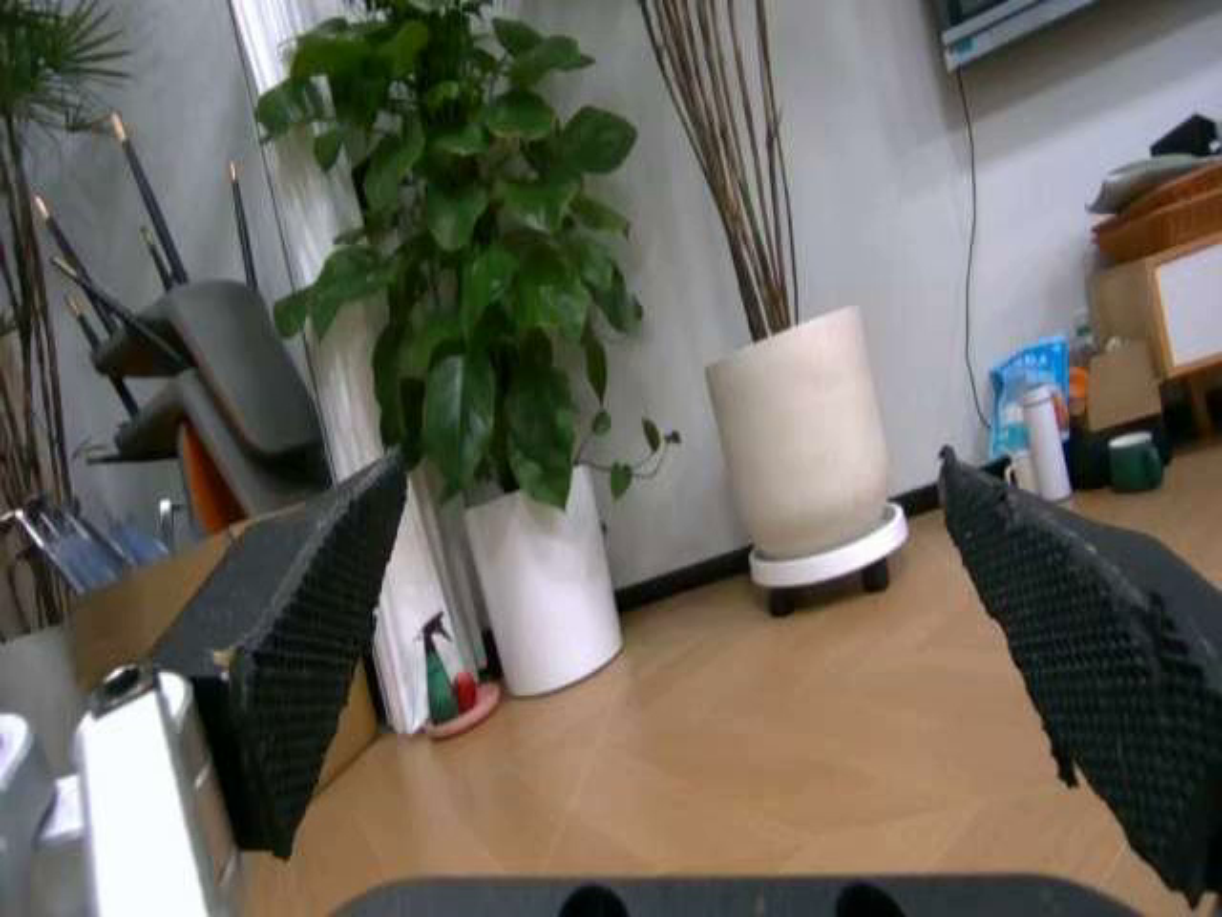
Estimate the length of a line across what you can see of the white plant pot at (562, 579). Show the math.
Physical size ≈ 34.4 cm
Endpoints: (485, 599), (607, 568)
Apparent size = √((607 - 485)² + (599 - 568)²) = 126 px
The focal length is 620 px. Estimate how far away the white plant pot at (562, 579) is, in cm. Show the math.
Depth = focal length × physical size / apparent size = 620 × 34.4 / 126 = 169.3 cm
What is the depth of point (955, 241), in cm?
181.6
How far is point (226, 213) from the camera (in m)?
2.397
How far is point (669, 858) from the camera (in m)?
0.865
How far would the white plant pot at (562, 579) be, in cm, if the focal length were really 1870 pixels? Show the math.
Depth = focal length × physical size / apparent size = 1870 × 34.4 / 126 = 510.5 cm
